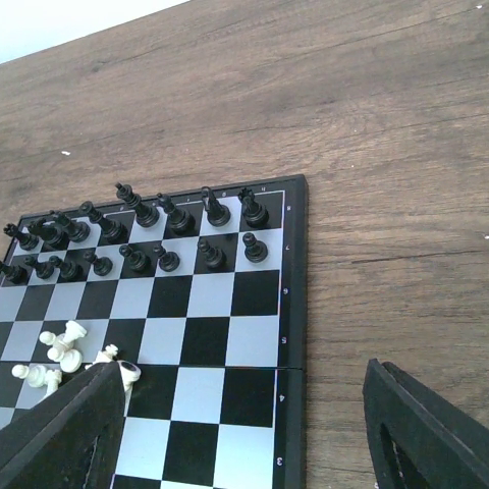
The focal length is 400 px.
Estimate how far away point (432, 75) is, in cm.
31.9
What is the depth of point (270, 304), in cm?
25.4
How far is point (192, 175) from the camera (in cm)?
35.8
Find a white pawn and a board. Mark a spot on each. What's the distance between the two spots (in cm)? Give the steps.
White pawn: at (33, 374), depth ~ 28.3 cm
Board: at (214, 338), depth ~ 25.5 cm
Offset in the image plane ~ 13.6 cm
Depth offset = 28.3 - 25.5 = 2.8 cm
Straight-line distance = sqrt(offset in the image plane**2 + depth offset**2) = sqrt(13.6**2 + 2.8**2) = 13.9 cm
